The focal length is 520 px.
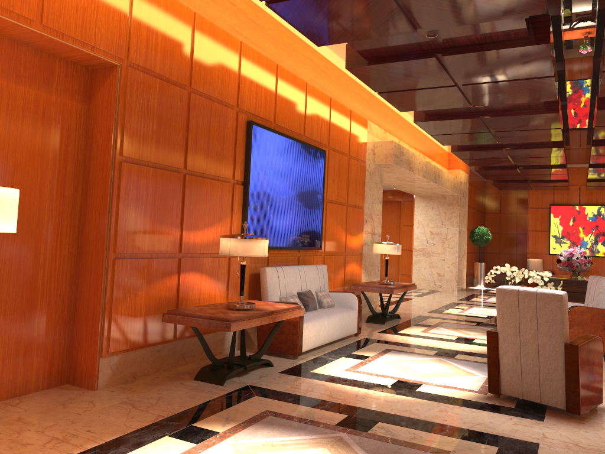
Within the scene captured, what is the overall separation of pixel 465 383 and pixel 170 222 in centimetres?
313

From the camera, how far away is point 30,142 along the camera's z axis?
3.99m

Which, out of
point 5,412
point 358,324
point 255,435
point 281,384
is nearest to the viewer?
point 255,435

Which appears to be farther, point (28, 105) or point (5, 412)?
point (28, 105)

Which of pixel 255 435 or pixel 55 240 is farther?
pixel 55 240

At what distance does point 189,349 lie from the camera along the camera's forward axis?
516cm

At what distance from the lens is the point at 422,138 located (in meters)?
12.7

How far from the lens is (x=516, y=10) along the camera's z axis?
4422mm

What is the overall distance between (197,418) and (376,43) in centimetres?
402

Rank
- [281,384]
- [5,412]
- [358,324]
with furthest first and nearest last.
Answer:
[358,324] → [281,384] → [5,412]

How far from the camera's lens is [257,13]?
6.15 meters

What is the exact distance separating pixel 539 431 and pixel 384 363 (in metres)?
2.01

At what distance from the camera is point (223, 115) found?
217 inches

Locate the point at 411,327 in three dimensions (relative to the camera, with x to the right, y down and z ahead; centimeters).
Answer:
(167, 186, 801)

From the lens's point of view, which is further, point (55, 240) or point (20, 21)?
point (55, 240)

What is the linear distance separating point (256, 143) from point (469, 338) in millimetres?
4046

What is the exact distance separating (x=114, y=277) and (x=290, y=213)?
288 cm

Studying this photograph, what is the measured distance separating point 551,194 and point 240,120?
1552cm

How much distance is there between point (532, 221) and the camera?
60.4ft

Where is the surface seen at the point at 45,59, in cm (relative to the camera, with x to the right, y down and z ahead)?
(-201, -114, 409)

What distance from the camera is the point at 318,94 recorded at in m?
7.53

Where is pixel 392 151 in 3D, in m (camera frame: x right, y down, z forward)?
(1.65, -1.01, 9.64)

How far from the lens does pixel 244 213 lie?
5839 mm
